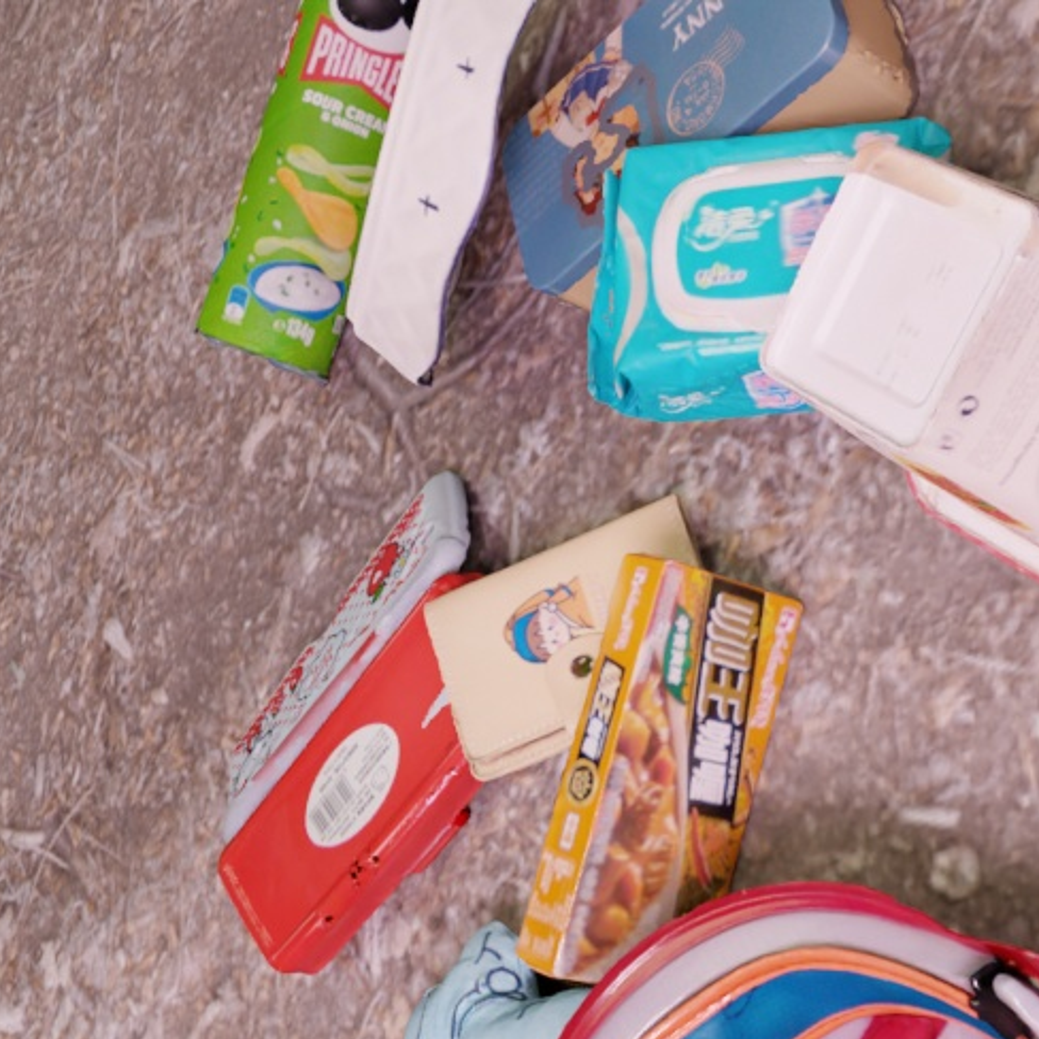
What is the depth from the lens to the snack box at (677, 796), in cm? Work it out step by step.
Edges: (704, 569), (593, 983)
Real span parallel to the image plane ~ 15.6 cm
Span in the image = sqrt((704 - 593)**2 + (983 - 569)**2) = 429 px
Focal length ~ 1950 px
Distance = focal length * real span / span in the image = 1950 * 15.6 / 429 = 70.9 cm
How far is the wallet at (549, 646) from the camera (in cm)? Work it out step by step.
Edges: (439, 675), (698, 562)
Real span parallel to the image plane ~ 11.1 cm
Span in the image = sqrt((698 - 439)**2 + (675 - 562)**2) = 283 px
Distance = focal length * real span / span in the image = 1950 * 11.1 / 283 = 76.5 cm
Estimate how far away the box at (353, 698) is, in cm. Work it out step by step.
Edges: (454, 474), (284, 972)
Real span parallel to the image plane ~ 23.6 cm
Span in the image = sqrt((454 - 284)**2 + (972 - 474)**2) = 526 px
Distance = focal length * real span / span in the image = 1950 * 23.6 / 526 = 87.5 cm
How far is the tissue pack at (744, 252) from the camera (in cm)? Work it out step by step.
Edges: (624, 156), (946, 154)
Real span parallel to the image plane ~ 11.5 cm
Span in the image = sqrt((946 - 624)**2 + (156 - 154)**2) = 322 px
Distance = focal length * real span / span in the image = 1950 * 11.5 / 322 = 69.6 cm
